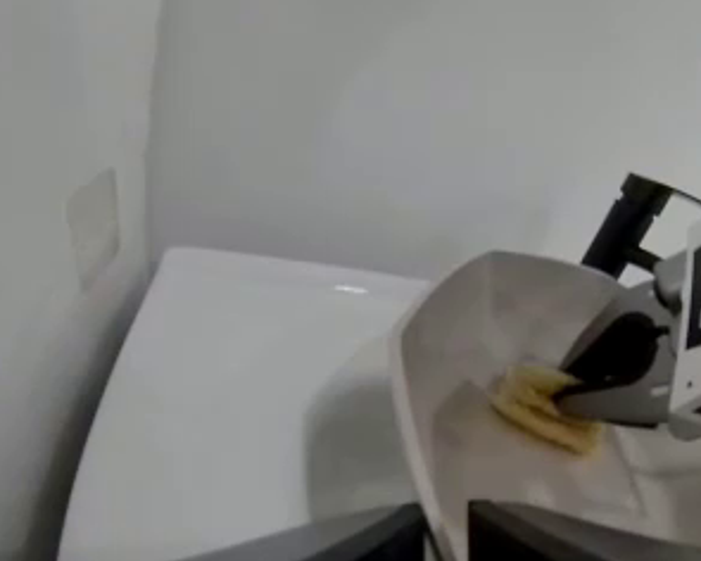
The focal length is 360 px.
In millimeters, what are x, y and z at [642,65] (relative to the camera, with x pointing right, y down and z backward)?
(285, -241, -274)

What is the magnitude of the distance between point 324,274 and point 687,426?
253 millimetres

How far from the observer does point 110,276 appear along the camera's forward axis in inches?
8.55

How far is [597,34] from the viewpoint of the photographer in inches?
10.19

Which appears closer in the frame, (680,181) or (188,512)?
(188,512)

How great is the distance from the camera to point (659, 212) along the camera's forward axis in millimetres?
234

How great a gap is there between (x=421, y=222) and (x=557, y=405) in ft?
0.651

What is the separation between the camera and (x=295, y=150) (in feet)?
0.920

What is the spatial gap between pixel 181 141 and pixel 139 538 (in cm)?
24.9

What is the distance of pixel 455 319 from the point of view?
0.219 meters

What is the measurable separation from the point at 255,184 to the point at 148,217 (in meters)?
0.087

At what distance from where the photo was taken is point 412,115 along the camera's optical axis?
11.08 inches

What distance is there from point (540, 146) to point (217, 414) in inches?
13.50

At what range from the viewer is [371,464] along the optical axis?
0.542 ft

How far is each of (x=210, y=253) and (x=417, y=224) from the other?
17.6cm

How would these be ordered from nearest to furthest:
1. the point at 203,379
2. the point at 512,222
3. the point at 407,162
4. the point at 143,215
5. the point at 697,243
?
the point at 697,243, the point at 203,379, the point at 143,215, the point at 407,162, the point at 512,222

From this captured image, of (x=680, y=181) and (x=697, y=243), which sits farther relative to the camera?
(x=680, y=181)

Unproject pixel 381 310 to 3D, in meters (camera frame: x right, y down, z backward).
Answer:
(0.023, 0.022, -0.268)

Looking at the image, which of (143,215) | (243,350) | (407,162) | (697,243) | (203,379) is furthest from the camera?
(407,162)

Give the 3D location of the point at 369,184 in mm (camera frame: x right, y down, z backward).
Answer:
(14, -81, -303)

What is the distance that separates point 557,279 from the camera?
243 millimetres

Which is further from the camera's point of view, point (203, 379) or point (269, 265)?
point (269, 265)

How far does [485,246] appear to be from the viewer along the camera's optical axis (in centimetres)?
35.0
